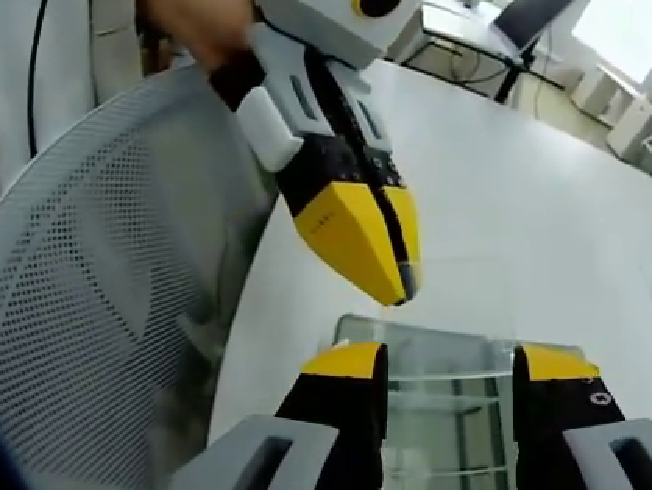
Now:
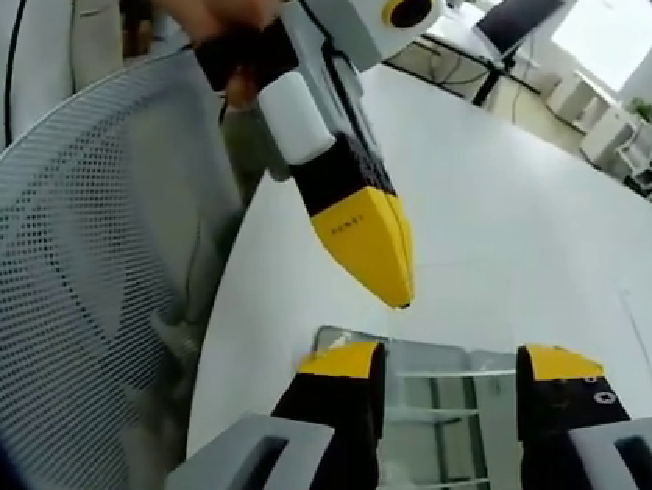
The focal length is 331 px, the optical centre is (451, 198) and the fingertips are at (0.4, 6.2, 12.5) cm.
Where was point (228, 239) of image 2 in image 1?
[254, 238]
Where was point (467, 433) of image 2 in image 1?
[487, 421]
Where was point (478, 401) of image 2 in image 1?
[498, 389]
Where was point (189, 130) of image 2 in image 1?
[213, 134]
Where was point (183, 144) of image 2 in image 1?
[207, 148]
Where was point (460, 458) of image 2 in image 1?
[480, 446]
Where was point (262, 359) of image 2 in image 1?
[289, 351]
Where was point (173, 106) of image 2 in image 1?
[196, 113]
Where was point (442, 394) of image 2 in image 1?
[463, 382]
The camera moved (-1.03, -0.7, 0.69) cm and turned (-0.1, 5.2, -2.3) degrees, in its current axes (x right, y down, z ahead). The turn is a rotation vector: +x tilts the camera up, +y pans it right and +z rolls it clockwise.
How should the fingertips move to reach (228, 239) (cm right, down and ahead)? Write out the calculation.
Match in image 1: (254, 238)
Lens distortion: too large to triangulate
Depth: about 25.7 cm
Right of the camera: about -20.9 cm
Down from the camera: about 3.8 cm
Offset = (right, down, depth) - fingertips = (-20.9, 3.8, 25.7) - (0.4, 6.2, 12.5) = (-21.3, -2.4, 13.2) cm
Between the fingers? no
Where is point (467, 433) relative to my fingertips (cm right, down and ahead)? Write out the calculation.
Match in image 1: (487, 421)
Lens distortion: too large to triangulate
Depth: about 19.9 cm
Right of the camera: about 1.1 cm
Down from the camera: about 17.3 cm
Offset = (right, down, depth) - fingertips = (1.1, 17.3, 19.9) - (0.4, 6.2, 12.5) = (0.7, 11.1, 7.4) cm
Between the fingers? no
